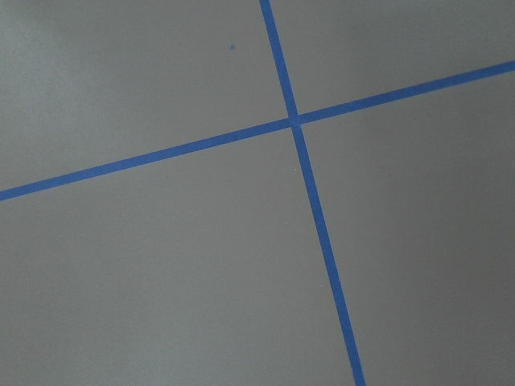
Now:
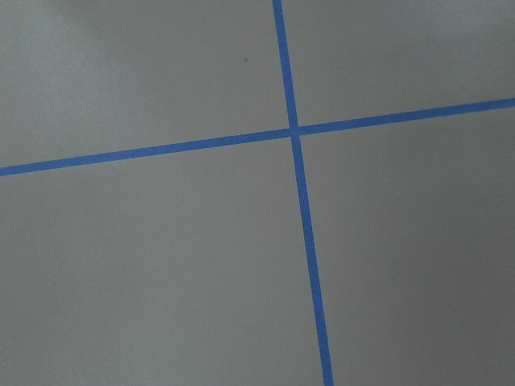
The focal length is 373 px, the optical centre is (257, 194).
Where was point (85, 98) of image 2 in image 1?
[63, 110]
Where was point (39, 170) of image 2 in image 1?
[24, 194]
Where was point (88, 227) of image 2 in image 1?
[86, 249]
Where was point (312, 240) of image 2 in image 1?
[326, 236]
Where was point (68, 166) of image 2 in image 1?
[55, 186]
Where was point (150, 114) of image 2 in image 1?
[136, 119]
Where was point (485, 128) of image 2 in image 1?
[500, 93]
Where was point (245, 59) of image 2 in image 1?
[232, 47]
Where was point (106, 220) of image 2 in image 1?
[104, 240]
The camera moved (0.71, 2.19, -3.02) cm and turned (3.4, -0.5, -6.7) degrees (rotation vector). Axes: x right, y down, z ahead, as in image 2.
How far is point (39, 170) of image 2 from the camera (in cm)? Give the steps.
Match in image 1: (24, 194)
Lens distortion: small
With the camera's turn undone = (24, 194) rotated by (-3.4, 0.5, 6.7) degrees = (29, 189)
Parallax in y = 189 - 170 = 19 px
Pixels from centre = 189 - 194 = -5 px
Depth = (focal length × move down - pixels from centre × move ahead) / parallax = (373 × 2.19 - (-5) × (-3.02)) / 19 = (816.87 - 15.1) / 19 = 801.77 / 19 = 42.2 cm
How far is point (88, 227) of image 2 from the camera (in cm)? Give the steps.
Match in image 1: (86, 249)
Lens distortion: small
With the camera's turn undone = (86, 249) rotated by (-3.4, 0.5, 6.7) degrees = (82, 251)
Parallax in y = 251 - 227 = 24 px
Pixels from centre = 251 - 194 = 57 px
Depth = (focal length × move down - pixels from centre × move ahead) / parallax = (373 × 2.19 - 57 × (-3.02)) / 24 = (816.87 - (-172.14)) / 24 = 989.01 / 24 = 41.2 cm
